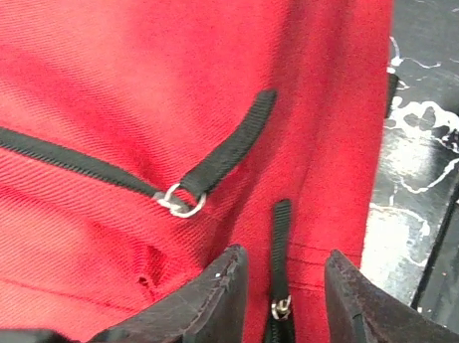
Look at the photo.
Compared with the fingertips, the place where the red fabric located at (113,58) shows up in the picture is higher.
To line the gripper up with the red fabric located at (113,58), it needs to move 62 mm left.
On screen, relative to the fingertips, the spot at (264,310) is lower.
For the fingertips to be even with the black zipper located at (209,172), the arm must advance 16 mm.
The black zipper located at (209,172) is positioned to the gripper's left.
